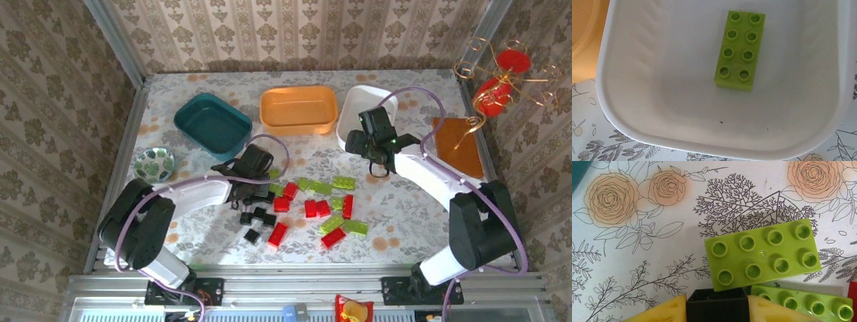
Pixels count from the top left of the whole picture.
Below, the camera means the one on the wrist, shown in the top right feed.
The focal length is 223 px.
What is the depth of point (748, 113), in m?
0.19
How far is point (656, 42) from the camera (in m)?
0.22
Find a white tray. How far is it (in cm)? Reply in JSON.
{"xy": [656, 83], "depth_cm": 21.3}
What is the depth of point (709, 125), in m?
0.20
